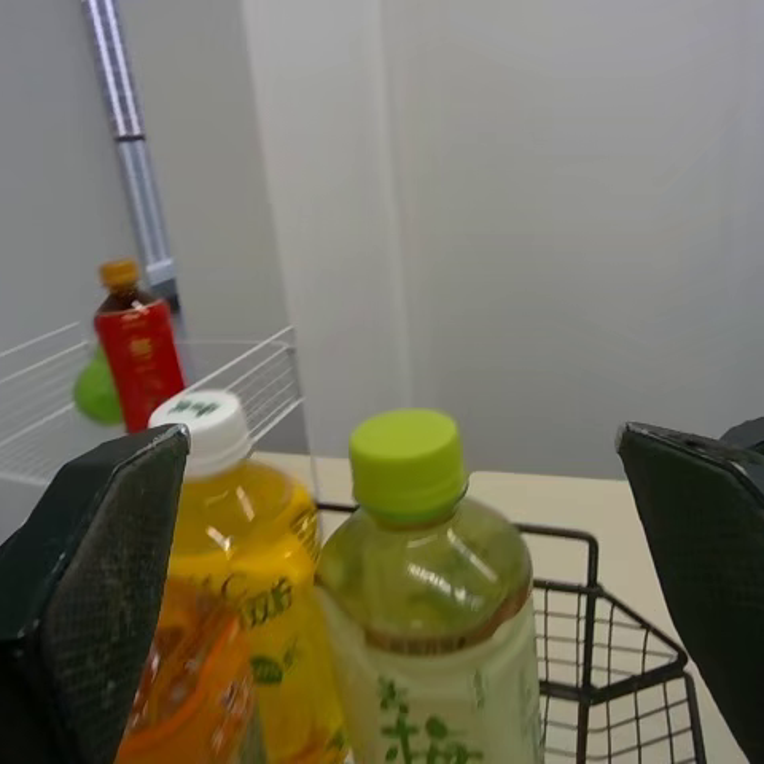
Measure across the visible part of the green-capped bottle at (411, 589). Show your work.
Real span ≈ 5.7 cm
Opposite edges: (319, 595), (530, 582)
Span in the image = √((530 - 319)² + (595 - 582)²) = 211 px
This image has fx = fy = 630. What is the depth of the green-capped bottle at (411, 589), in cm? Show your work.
Depth = focal length · real span / span in the image = 630 · 5.7 / 211 = 17.0 cm
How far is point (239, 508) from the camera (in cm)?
18.8
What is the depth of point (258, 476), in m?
0.197
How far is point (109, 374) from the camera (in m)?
0.518
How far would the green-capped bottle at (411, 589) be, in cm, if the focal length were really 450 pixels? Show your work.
Depth = focal length · real span / span in the image = 450 · 5.7 / 211 = 12.2 cm
